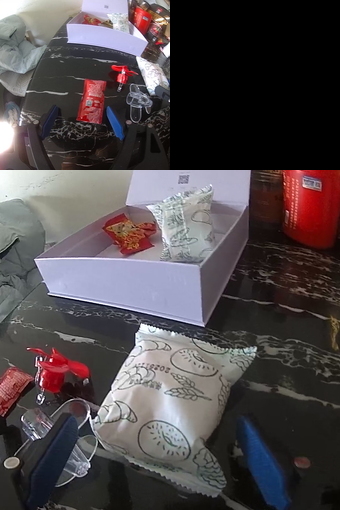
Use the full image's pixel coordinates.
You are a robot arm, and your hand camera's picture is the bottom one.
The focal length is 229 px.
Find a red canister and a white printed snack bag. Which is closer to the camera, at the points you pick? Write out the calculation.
Red canister: at (311, 201), depth ≈ 22.2 cm
White printed snack bag: at (171, 403), depth ≈ 11.0 cm
Depths: 11.0 < 22.2
Closer to the camera: white printed snack bag
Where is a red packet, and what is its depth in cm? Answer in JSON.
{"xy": [130, 232], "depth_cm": 31.2}
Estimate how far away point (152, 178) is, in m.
0.33
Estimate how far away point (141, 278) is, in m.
0.19
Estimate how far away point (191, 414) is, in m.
0.11
